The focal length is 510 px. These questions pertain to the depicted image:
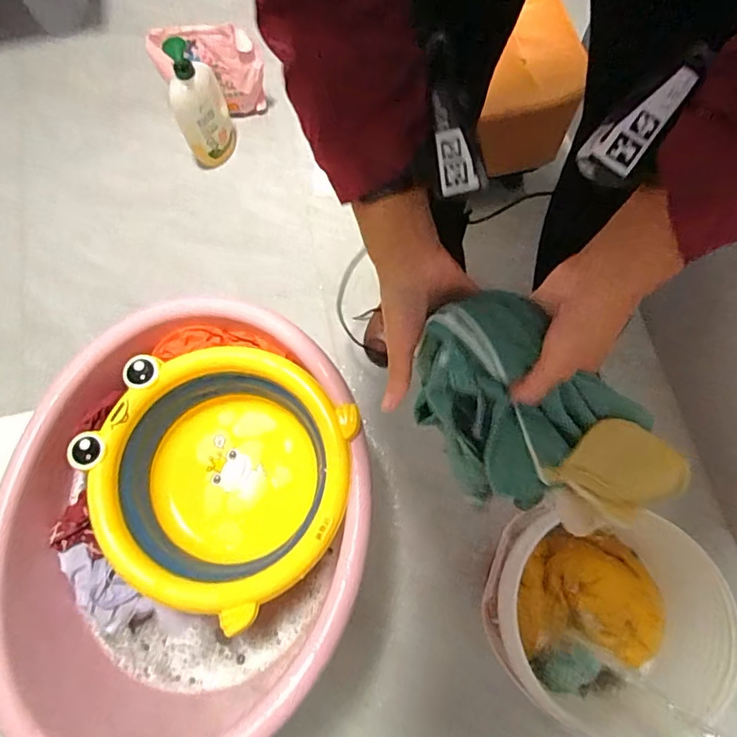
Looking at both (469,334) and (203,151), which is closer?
(469,334)

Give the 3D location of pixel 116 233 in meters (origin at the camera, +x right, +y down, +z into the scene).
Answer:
(-0.523, -0.280, 1.069)

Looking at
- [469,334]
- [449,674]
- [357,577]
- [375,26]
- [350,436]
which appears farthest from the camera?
[449,674]

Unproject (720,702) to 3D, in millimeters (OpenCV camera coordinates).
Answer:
(386, 365, 564)

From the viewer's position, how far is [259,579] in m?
0.558

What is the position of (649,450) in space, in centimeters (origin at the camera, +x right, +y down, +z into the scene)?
(21.0, 6.1, 38.5)

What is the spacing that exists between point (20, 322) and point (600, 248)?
105.3 cm

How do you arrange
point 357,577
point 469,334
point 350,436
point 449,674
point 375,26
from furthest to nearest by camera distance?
point 449,674, point 350,436, point 357,577, point 469,334, point 375,26

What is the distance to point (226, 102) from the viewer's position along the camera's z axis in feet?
3.460

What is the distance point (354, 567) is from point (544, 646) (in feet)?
1.074

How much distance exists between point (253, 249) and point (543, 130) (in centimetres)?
59.0

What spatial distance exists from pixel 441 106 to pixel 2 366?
987 mm

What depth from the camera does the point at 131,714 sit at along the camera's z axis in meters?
0.669

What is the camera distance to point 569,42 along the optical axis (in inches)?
30.93

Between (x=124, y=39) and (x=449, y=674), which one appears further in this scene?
(x=124, y=39)

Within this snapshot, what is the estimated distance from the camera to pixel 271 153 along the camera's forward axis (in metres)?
1.087

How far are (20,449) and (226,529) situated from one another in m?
0.266

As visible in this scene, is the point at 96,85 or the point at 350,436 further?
the point at 96,85

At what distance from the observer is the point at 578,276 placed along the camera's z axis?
0.330m

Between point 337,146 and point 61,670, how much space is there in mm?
741

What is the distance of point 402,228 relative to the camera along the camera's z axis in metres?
0.361

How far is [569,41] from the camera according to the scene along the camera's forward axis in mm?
785

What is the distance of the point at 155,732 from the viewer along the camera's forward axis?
0.661 metres
